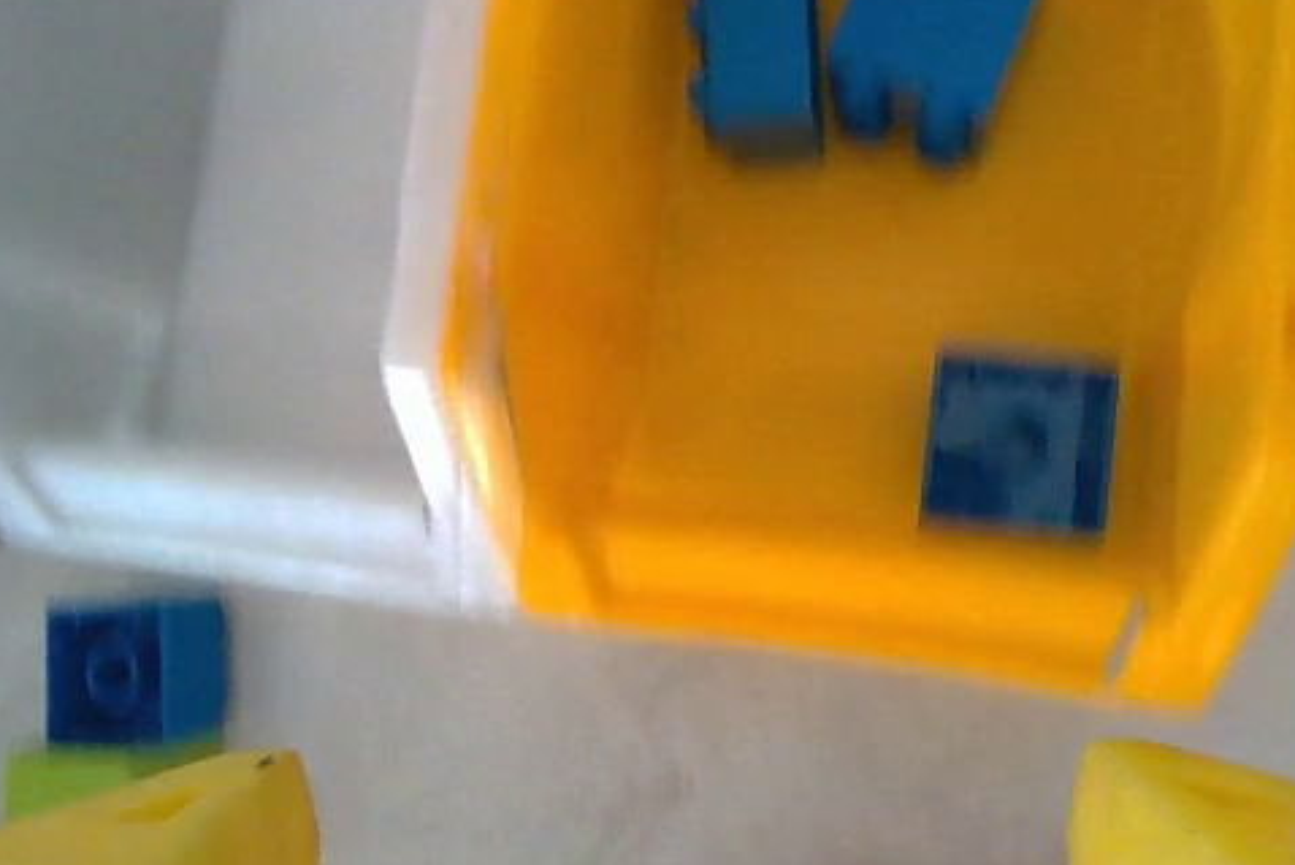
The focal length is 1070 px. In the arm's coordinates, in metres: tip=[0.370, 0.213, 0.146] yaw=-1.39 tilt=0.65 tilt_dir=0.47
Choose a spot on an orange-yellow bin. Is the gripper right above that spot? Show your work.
Orange-yellow bin: at (632, 427)
Going straight down, the gripper lands at: (821, 667)
Error right in the image ≈ -0.037 m
Error up in the image ≈ 0.050 m
Image right, in the arm's axes = (cos(yaw), sin(yaw)) = (cos(-1.39), sin(-1.39)) = (0.180, -0.984)
Image up, in the arm's axes = (-sin(yaw), cos(yaw)) = (0.984, 0.180)
Move = error right × image right + error up × image up = -0.037 × (0.180, -0.984) + 0.050 × (0.984, 0.180) = (0.043, 0.045) m
Goal = tip + move = (0.370, 0.213) + (0.043, 0.045) = (0.413, 0.258) m
Length of the move = √(0.043² + 0.045²) = 0.062 m
Lined up (within 0.02 m)? 0.062 ≥ 0.02, so no
